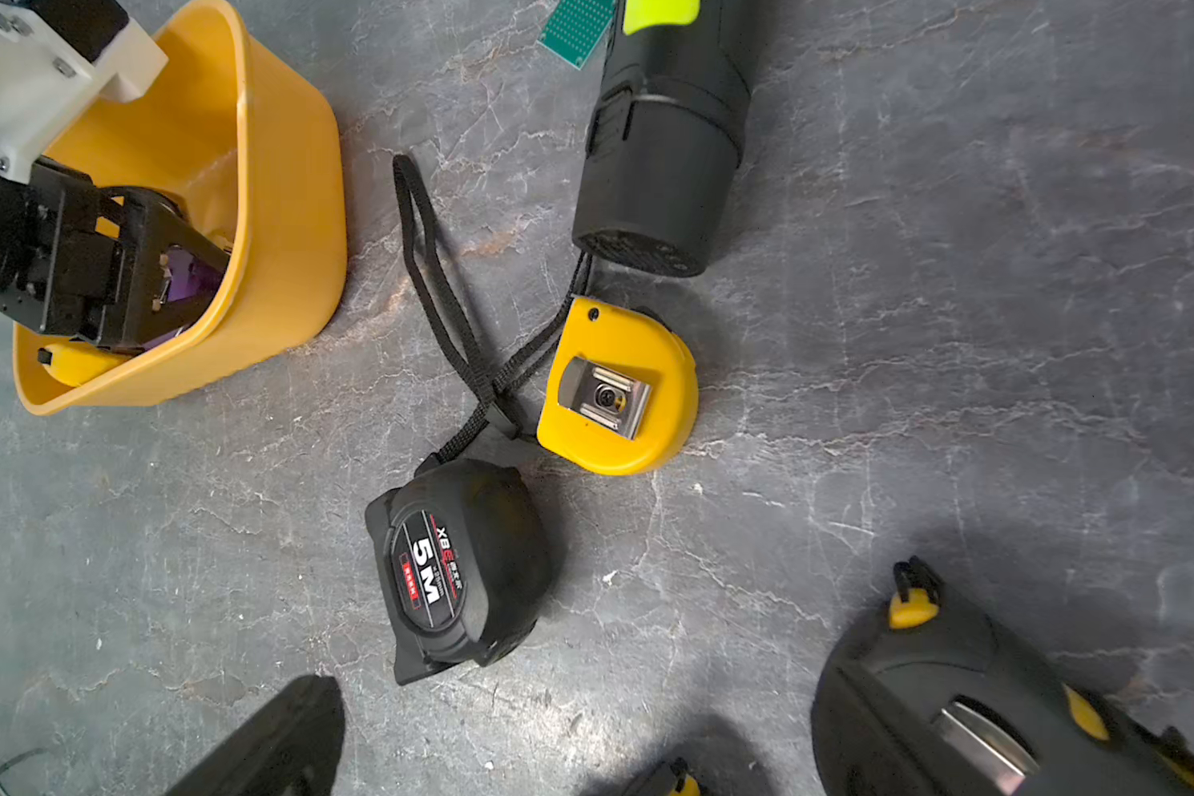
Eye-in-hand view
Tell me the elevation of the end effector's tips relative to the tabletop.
About 10.6cm.

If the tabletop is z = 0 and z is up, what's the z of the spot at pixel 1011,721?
About 3.2cm.

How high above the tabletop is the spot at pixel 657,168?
About 5.0cm.

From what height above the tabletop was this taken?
About 19.5cm.

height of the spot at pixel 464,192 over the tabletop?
About 0.0cm.

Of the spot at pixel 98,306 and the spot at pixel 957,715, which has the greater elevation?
The spot at pixel 98,306.

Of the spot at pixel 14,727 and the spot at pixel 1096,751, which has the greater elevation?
The spot at pixel 1096,751.

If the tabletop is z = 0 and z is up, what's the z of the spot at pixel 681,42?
About 5.0cm.

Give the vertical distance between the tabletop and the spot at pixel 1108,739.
About 2.9cm.

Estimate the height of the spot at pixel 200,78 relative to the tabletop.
About 4.1cm.

